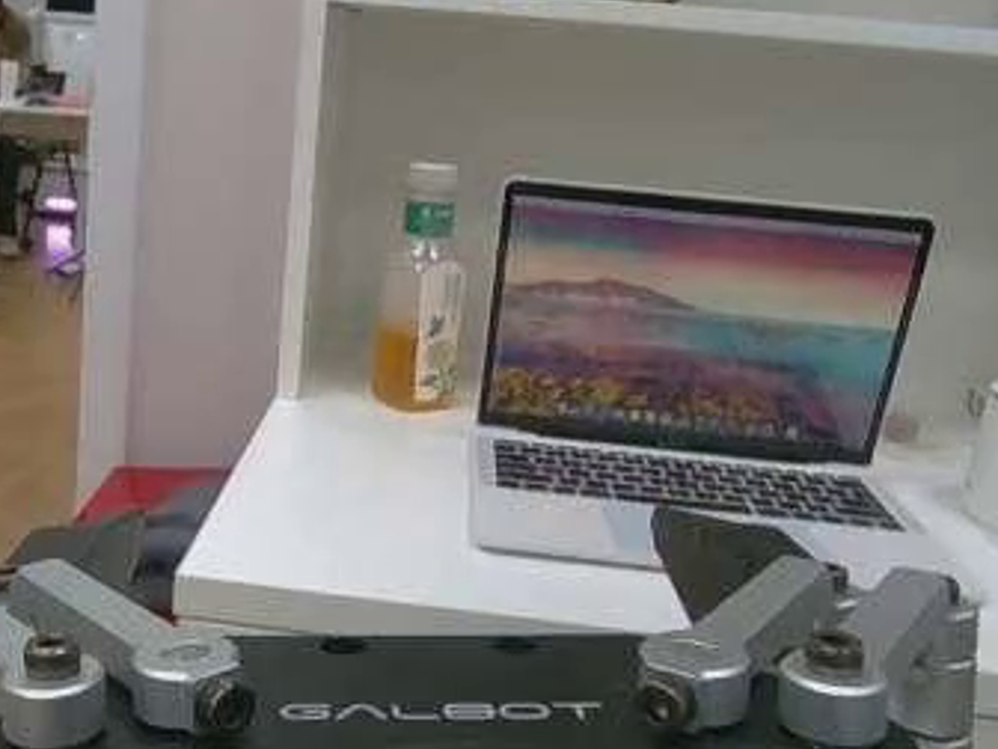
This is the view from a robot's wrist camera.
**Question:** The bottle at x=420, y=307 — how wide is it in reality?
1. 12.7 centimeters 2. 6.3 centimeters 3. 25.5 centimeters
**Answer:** 2

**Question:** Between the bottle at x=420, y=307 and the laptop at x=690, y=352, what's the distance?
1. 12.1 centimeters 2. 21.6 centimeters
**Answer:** 2

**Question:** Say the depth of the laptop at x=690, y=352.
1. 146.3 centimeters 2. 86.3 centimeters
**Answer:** 2

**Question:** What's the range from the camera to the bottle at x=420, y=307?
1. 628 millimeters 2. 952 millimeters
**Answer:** 2

